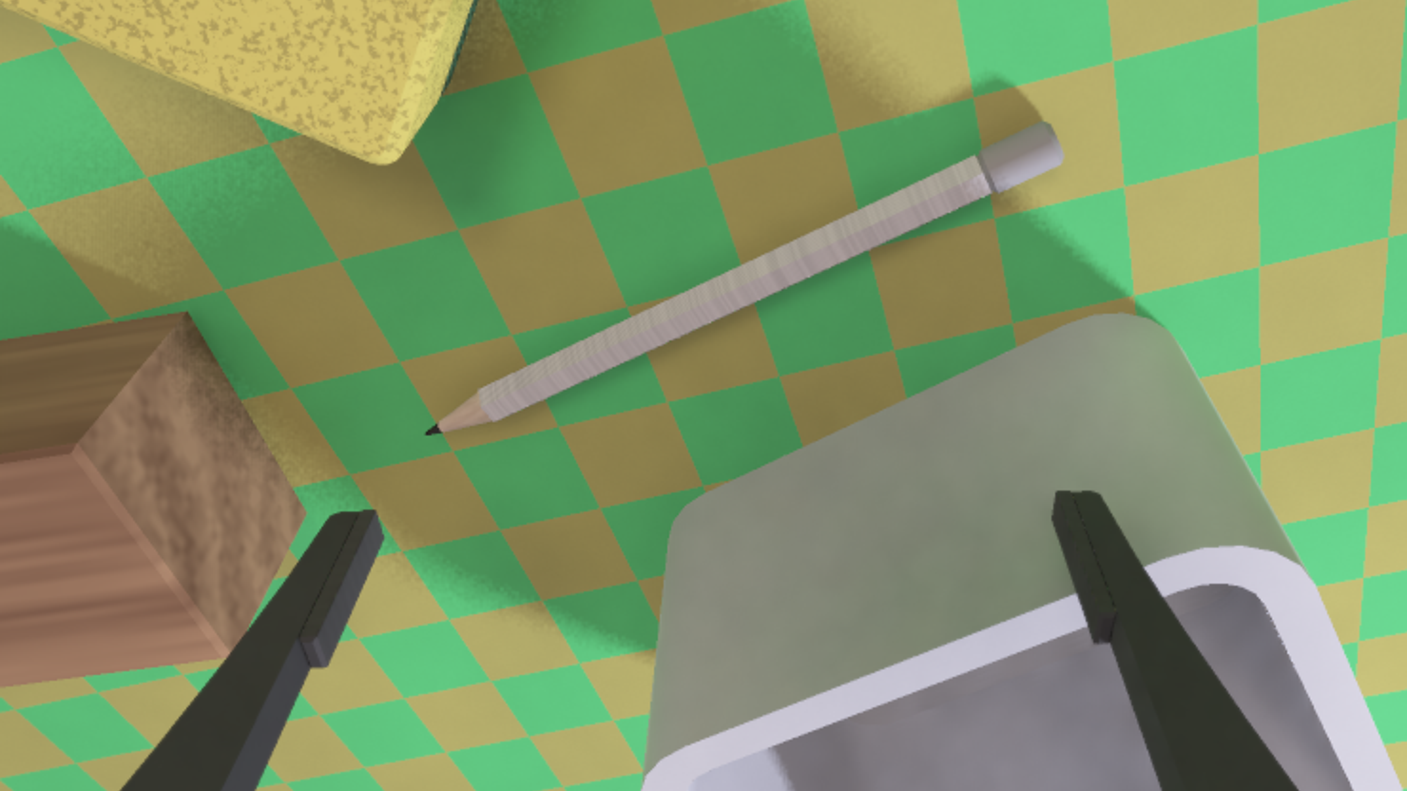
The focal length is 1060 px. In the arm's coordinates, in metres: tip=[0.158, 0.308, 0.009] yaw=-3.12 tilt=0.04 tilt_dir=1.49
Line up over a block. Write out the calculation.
Block: pixel (130, 502)
Spot straight below the gripper: (730, 318)
Gap right in the picture ≈ -0.096 m
Gap up in the picture ≈ -0.009 m
Picture right, in the arm's axes = (cos(yaw), sin(yaw)) = (cos(-3.12), sin(-3.12)) = (-1.000, -0.022)
Picture up, in the arm's axes = (-sin(yaw), cos(yaw)) = (0.022, -1.000)
Move = gap right × picture right + gap up × picture up = -0.096 × (-1.000, -0.022) + (-0.009) × (0.022, -1.000) = (0.096, 0.011) m
New position = tip + move = (0.158, 0.308) + (0.096, 0.011) = (0.254, 0.319) m
Distance to move = √(0.096² + 0.011²) = 0.097 m
Already lined up (within 0.02 m)? 0.097 ≥ 0.02, so no
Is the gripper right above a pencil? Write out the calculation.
Pencil: pixel (767, 274)
Spot straight below the gripper: (730, 318)
Gap right in the picture ≈ 0.007 m
Gap up in the picture ≈ 0.013 m
Picture right, in the arm's axes = (cos(yaw), sin(yaw)) = (cos(-3.12), sin(-3.12)) = (-1.000, -0.022)
Picture up, in the arm's axes = (-sin(yaw), cos(yaw)) = (0.022, -1.000)
Move = gap right × picture right + gap up × picture up = 0.007 × (-1.000, -0.022) + 0.013 × (0.022, -1.000) = (-0.007, -0.013) m
New position = tip + move = (0.158, 0.308) + (-0.007, -0.013) = (0.151, 0.295) m
Distance to move = √((-0.007)² + (-0.013)²) = 0.015 m
Lined up (within 0.02 m)? 0.015 < 0.02, so yes
